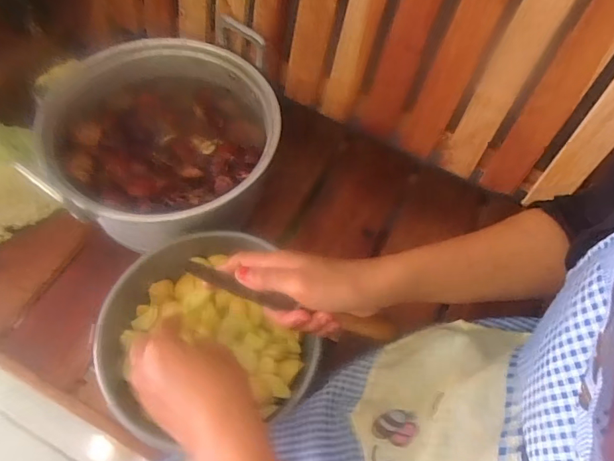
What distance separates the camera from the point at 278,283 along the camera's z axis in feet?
1.189

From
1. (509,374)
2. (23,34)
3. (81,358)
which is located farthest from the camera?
(23,34)

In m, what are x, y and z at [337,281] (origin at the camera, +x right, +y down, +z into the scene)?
(0.024, 0.040, 0.358)

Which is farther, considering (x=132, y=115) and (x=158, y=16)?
(x=158, y=16)

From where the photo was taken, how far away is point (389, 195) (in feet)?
2.054

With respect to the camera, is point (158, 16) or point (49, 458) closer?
point (158, 16)

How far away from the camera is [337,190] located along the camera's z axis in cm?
63.1

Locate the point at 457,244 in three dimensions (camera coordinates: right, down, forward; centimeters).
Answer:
(12.7, 1.2, 38.1)

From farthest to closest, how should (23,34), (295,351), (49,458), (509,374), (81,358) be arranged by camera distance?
(49,458) → (23,34) → (81,358) → (295,351) → (509,374)

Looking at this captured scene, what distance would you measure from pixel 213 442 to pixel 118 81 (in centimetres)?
42.3

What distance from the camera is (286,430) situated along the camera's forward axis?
0.363 meters

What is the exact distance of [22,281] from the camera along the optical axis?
1.745 ft

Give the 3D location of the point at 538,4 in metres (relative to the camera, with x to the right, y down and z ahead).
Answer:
(0.190, -0.185, 0.372)

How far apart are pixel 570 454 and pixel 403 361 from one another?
173 millimetres

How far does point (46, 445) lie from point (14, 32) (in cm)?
66.0

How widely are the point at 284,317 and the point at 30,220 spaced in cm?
36.5

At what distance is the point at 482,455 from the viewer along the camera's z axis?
10.74 inches

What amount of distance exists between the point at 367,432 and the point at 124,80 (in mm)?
459

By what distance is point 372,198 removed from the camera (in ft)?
2.046

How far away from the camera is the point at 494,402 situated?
11.70 inches

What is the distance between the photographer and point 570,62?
1.316 feet

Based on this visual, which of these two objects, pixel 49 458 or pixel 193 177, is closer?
pixel 193 177

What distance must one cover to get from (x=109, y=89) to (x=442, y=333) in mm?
448
